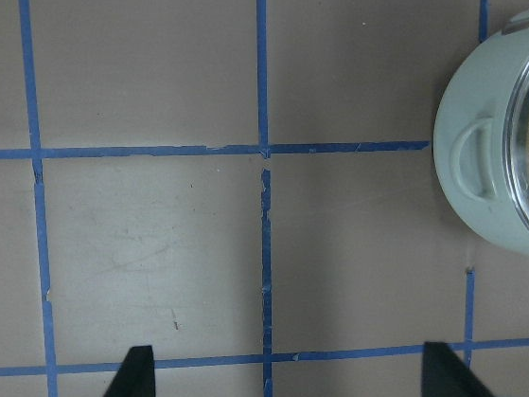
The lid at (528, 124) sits 317 millimetres from the gripper's fingertips.
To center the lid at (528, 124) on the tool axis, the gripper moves 215 millimetres right and 94 millimetres up.
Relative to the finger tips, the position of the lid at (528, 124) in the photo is higher.
